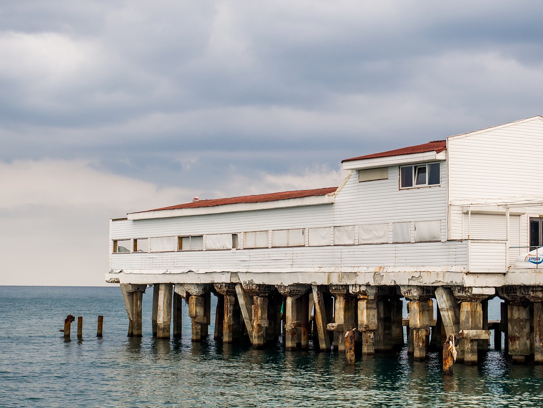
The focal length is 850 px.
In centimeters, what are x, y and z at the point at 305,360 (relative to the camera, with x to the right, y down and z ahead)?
(168, 772, 4224)

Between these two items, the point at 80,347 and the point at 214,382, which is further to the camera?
the point at 80,347

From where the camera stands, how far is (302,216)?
44.6 m

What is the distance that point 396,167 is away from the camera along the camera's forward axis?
131 feet

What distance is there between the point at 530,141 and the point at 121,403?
72.9ft

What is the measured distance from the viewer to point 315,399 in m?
32.3

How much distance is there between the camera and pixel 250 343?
4995cm

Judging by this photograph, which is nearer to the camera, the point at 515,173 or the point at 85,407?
the point at 85,407

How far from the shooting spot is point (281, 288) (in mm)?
44591

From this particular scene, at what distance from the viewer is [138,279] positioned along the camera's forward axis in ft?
175

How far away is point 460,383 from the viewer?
34.6m

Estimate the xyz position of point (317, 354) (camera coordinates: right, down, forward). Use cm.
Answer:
(238, 778, 4420)

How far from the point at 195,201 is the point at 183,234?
8.90 metres

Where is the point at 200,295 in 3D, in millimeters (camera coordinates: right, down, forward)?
(-4204, 5412, 50637)

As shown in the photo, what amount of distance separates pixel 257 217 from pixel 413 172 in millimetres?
10815

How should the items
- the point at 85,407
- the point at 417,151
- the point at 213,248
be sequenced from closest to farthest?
1. the point at 85,407
2. the point at 417,151
3. the point at 213,248

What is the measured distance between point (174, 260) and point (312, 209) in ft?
37.4

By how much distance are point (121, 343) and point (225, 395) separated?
21752 mm

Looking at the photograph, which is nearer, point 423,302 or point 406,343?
point 423,302

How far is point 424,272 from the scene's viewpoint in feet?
123

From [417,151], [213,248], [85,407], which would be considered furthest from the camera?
[213,248]

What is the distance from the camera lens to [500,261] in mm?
36592

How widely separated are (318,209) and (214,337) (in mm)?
14766
